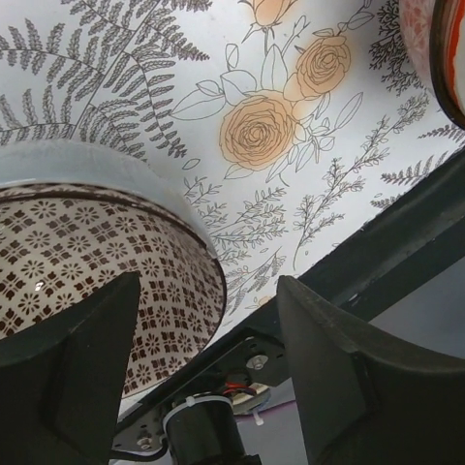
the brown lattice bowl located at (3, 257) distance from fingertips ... 8.9 centimeters
